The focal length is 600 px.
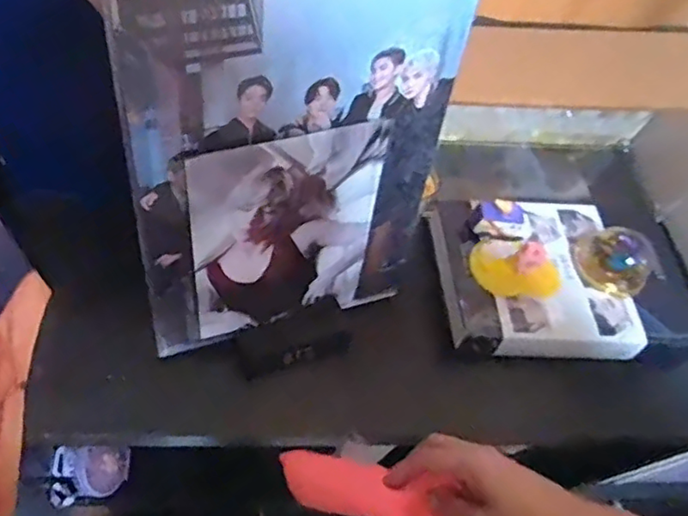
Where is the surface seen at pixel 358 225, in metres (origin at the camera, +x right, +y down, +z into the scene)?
(0.010, -0.029, 0.518)

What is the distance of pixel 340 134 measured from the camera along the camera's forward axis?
435 mm

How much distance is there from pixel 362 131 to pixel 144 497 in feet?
2.581

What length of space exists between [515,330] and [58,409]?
55.3 cm

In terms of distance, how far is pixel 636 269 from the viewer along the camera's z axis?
651mm

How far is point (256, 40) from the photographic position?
354 millimetres

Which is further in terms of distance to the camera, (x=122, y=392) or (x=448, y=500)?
(x=122, y=392)

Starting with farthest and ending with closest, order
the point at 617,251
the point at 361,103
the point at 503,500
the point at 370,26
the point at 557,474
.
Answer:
1. the point at 557,474
2. the point at 617,251
3. the point at 503,500
4. the point at 361,103
5. the point at 370,26

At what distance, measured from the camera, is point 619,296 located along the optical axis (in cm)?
64.8

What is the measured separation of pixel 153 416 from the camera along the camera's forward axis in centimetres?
80.4

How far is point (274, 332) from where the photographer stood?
561 mm

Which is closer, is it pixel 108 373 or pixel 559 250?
pixel 559 250

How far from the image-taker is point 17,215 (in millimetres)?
660

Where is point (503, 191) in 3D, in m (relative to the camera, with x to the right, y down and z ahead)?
(0.169, -0.075, 0.690)

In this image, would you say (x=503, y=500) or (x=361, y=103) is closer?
(x=361, y=103)

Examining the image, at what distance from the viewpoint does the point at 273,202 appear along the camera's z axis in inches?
17.79

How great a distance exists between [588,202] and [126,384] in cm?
61.0

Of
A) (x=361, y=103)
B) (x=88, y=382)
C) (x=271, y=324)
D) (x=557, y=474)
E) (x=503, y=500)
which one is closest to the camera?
(x=361, y=103)

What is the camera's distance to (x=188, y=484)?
1.009m

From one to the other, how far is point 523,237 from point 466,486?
0.269m

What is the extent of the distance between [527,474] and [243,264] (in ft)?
0.858

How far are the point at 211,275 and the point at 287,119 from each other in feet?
0.490

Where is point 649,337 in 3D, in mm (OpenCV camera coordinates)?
(288, 74, 650)
